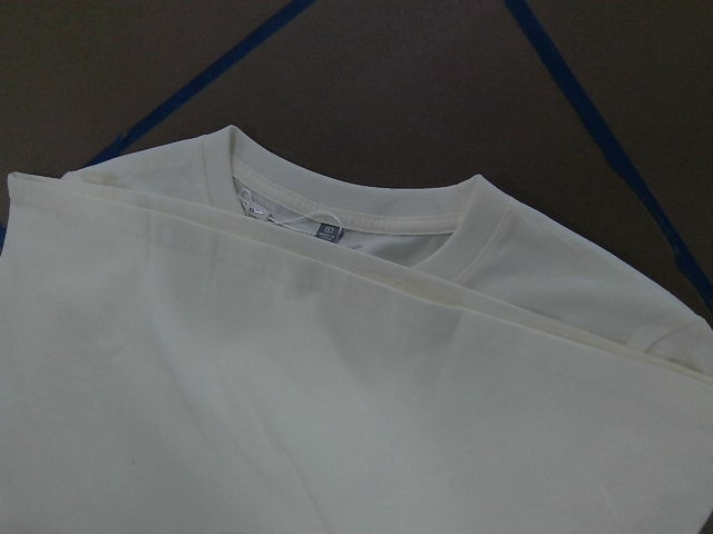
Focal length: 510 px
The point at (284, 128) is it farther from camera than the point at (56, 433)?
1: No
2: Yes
1
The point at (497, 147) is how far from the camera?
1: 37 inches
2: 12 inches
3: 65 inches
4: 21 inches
2
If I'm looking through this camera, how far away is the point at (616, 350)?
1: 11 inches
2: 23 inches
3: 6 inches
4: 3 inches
1
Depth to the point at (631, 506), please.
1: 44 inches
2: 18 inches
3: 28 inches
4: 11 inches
4
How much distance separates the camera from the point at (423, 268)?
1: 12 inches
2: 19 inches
1
